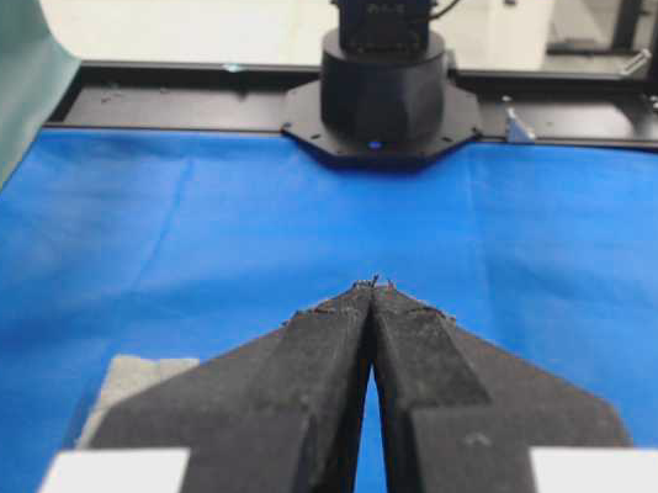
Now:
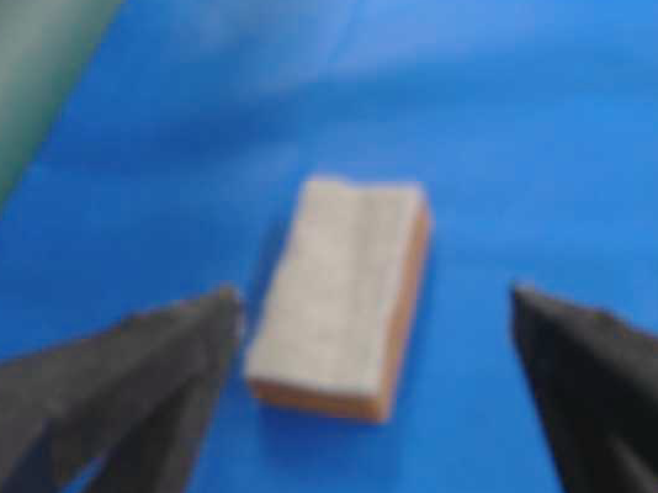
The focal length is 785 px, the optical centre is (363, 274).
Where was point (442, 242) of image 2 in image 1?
hidden
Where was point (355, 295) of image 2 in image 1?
hidden
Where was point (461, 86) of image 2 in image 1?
[234, 309]
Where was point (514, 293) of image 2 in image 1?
moved
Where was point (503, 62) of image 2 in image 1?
[265, 293]
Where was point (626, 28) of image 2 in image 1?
[349, 271]
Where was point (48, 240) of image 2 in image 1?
out of view
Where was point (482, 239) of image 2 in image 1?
hidden
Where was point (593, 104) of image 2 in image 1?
hidden
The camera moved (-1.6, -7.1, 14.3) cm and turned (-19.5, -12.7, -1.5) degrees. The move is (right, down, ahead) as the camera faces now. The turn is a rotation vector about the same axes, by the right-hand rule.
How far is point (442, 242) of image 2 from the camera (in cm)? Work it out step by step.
In image 1: hidden, so can't triangulate
Estimated depth ≈ 35.2 cm
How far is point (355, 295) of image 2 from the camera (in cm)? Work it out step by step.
In image 1: hidden, so can't triangulate
Estimated depth ≈ 29.7 cm
